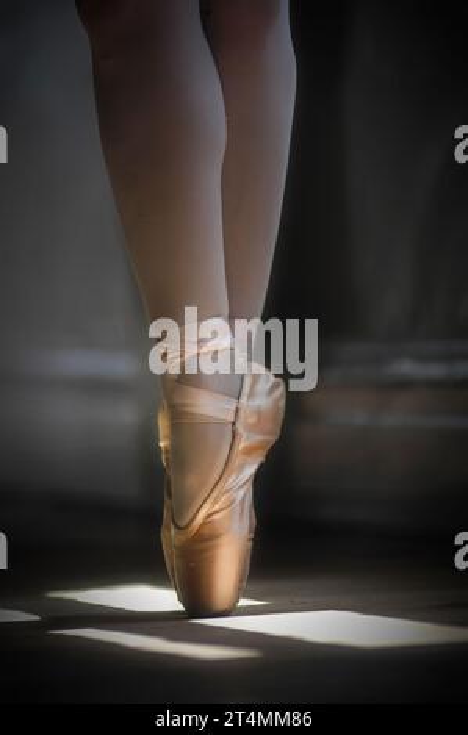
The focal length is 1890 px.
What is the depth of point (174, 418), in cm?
157.2
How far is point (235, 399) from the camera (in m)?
1.583
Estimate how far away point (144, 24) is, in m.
1.566
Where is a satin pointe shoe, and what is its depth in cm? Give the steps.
Location: (227, 501)
Endpoints: (199, 616), (243, 376)
Size in pixels = √((243 - 199)² + (616 - 376)²) = 244 px
Actual size ≈ 20.5 cm
Depth = focal length · actual size / size in pixels = 1890 · 20.5 / 244 = 158.8 cm
